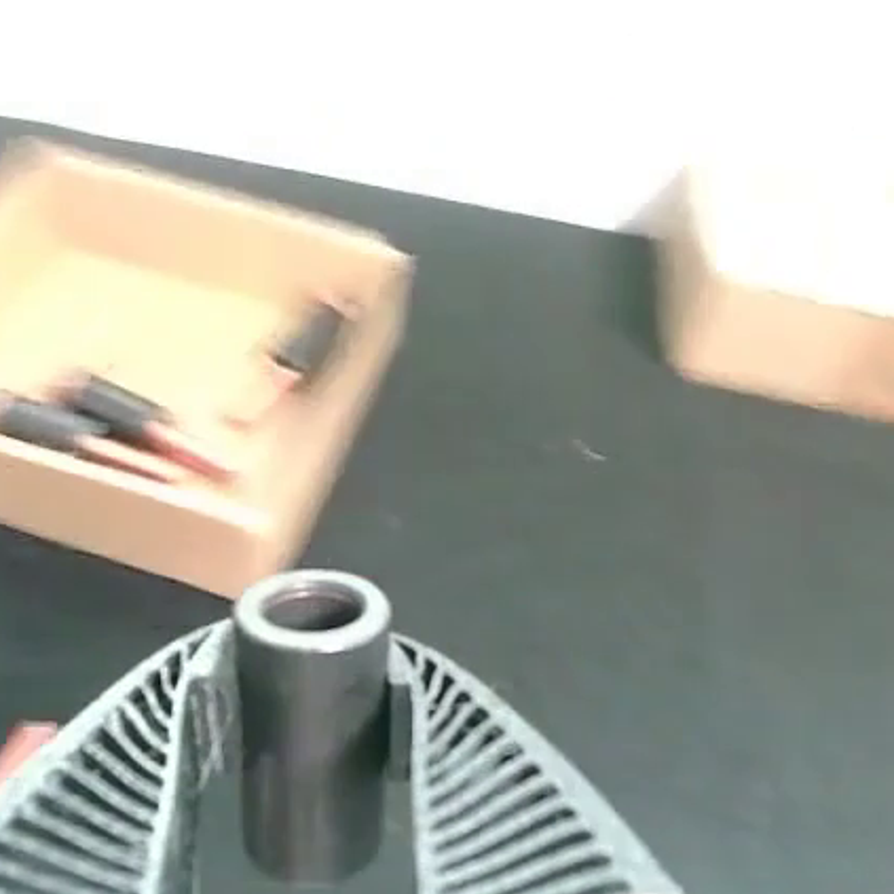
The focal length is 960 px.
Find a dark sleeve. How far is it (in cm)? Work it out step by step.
Location: (307, 749)
Edge pixels: (311, 571), (311, 884)
Span in pixels = 884 - 571 = 313 px
Actual span ≈ 4.1 cm
Depth = focal length * actual span / span in pixels = 960 * 4.1 / 313 = 12.6 cm
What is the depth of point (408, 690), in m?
0.119
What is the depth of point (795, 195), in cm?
44.0
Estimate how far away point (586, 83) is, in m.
0.436
